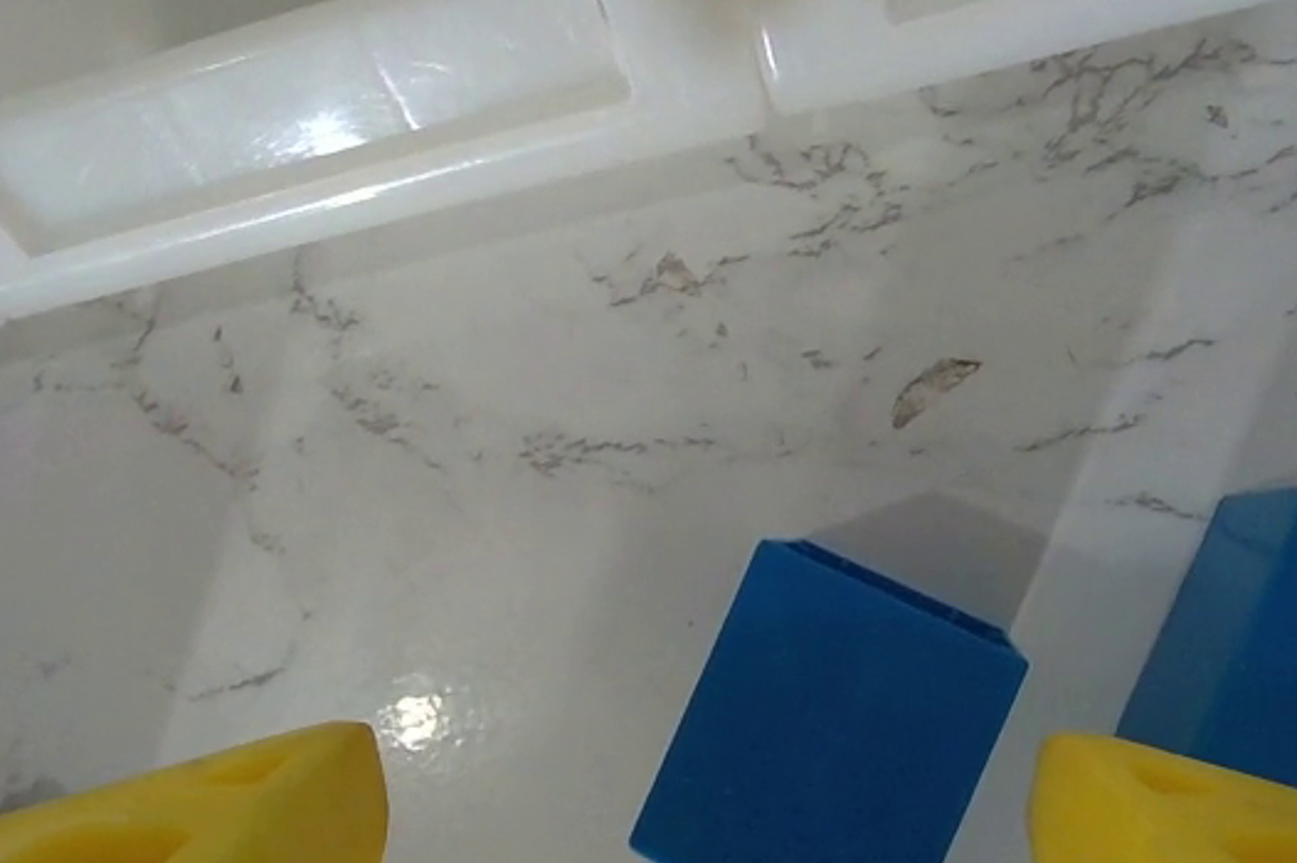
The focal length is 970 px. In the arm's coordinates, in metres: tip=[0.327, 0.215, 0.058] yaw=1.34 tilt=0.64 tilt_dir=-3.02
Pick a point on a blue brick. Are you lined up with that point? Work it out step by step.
Blue brick: pixel (827, 795)
Spot straight below the gripper: (741, 756)
Error right in the picture ≈ 0.009 m
Error up in the picture ≈ -0.004 m
Picture right, in the arm's axes = (cos(yaw), sin(yaw)) = (cos(1.34), sin(1.34)) = (0.229, 0.973)
Picture up, in the arm's axes = (-sin(yaw), cos(yaw)) = (-0.973, 0.229)
Move = error right × picture right + error up × picture up = 0.009 × (0.229, 0.973) + (-0.004) × (-0.973, 0.229) = (0.006, 0.008) m
Target = tip + move = (0.327, 0.215) + (0.006, 0.008) = (0.333, 0.223) m
Length of the move = √(0.006² + 0.008²) = 0.010 m
Lined up (within 0.02 m)? 0.010 < 0.02, so yes
